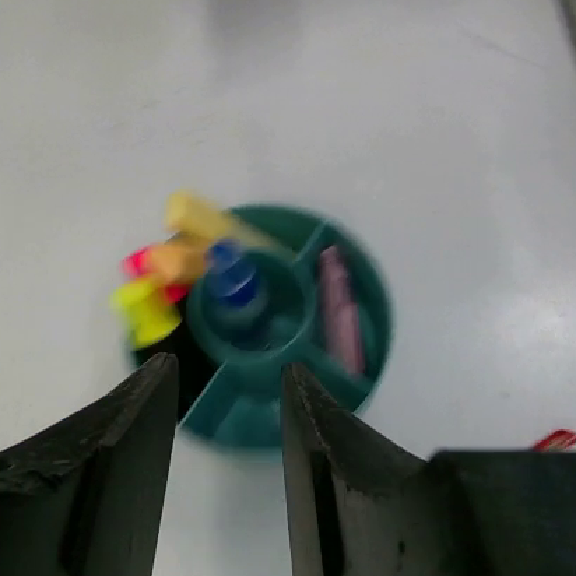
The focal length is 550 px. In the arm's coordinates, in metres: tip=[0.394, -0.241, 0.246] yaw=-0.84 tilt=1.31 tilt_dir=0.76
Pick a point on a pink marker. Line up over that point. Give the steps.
Pink marker: at (339, 306)
Going straight down, the gripper lands at: (284, 481)
Gap right in the image ≈ 0.040 m
Gap up in the image ≈ 0.092 m
Image right, in the arm's axes = (cos(yaw), sin(yaw)) = (cos(-0.84), sin(-0.84)) = (0.667, -0.745)
Image up, in the arm's axes = (-sin(yaw), cos(yaw)) = (0.745, 0.667)
Move = gap right · image right + gap up · image up = 0.040 · (0.667, -0.745) + 0.092 · (0.745, 0.667) = (0.095, 0.032) m
Goal = tip + move = (0.394, -0.241) + (0.095, 0.032) = (0.489, -0.209) m
Length of the move = √(0.095² + 0.032²) = 0.100 m
Lined up to begin with (within 0.02 m)? 0.100 ≥ 0.02, so no
